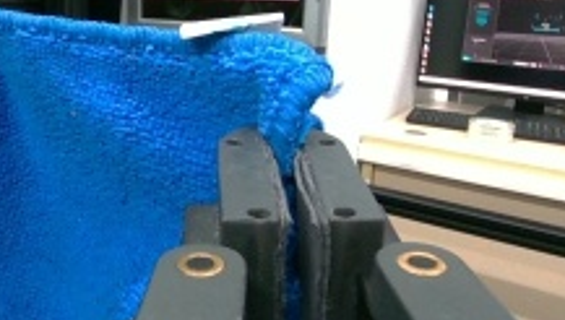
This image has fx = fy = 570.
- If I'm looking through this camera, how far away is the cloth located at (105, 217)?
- It's roughly 16.1 cm from the lens.
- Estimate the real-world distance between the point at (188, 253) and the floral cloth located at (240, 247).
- I don't see any floral cloth in this image.
